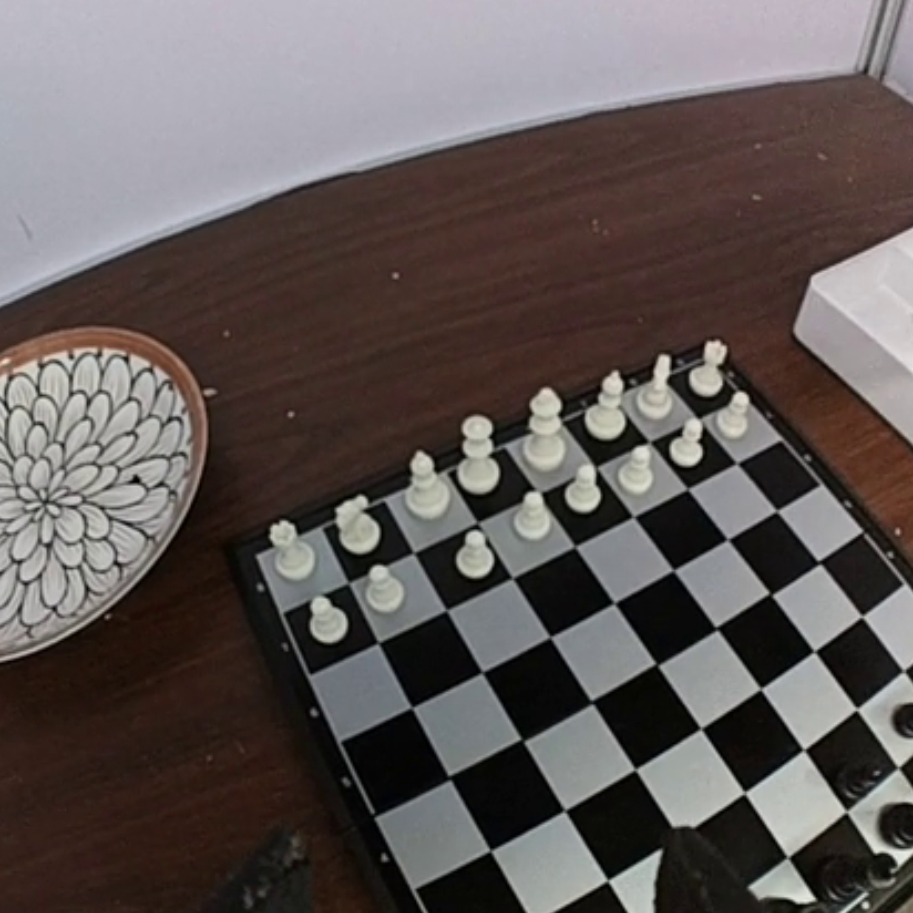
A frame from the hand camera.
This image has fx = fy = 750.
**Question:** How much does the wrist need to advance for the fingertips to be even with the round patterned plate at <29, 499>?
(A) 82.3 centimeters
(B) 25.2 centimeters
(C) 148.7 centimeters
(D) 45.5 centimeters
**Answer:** (B) 25.2 centimeters

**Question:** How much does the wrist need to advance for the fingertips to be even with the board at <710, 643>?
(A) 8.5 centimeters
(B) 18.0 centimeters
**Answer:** (B) 18.0 centimeters

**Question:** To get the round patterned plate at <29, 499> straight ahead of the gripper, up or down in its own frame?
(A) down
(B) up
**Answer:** (A) down

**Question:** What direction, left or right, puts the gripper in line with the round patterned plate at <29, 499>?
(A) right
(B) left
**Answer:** (B) left

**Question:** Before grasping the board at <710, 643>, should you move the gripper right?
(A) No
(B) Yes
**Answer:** (B) Yes

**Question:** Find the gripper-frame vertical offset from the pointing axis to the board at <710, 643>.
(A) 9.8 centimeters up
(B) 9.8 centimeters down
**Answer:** (B) 9.8 centimeters down

